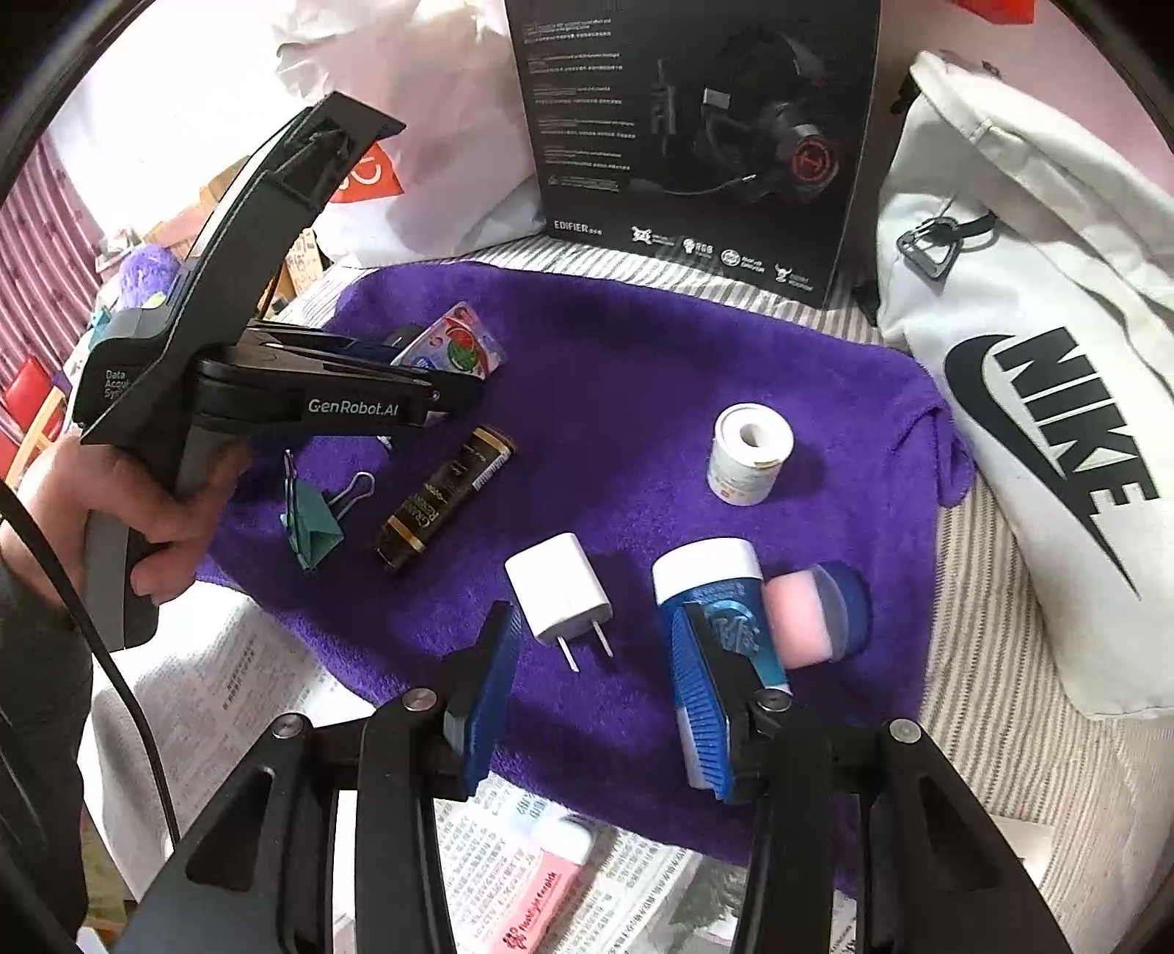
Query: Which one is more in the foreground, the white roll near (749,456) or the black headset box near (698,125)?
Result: the white roll
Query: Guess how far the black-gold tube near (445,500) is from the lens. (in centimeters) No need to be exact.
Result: about 18 centimeters
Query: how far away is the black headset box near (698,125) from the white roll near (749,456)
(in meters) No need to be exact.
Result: about 0.19 meters
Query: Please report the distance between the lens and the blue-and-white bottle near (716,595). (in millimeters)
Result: about 127 millimeters
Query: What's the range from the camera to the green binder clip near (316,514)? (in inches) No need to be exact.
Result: about 7 inches
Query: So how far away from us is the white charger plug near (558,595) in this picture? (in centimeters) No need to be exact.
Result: about 14 centimeters
